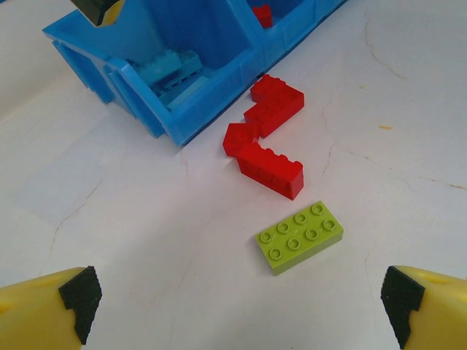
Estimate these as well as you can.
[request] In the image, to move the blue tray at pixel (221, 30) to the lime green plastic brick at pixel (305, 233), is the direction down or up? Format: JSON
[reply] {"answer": "down"}
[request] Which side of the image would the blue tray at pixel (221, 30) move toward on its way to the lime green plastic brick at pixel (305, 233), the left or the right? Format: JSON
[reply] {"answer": "right"}
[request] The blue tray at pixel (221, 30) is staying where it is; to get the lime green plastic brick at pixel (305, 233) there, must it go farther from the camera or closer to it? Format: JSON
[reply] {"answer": "farther"}
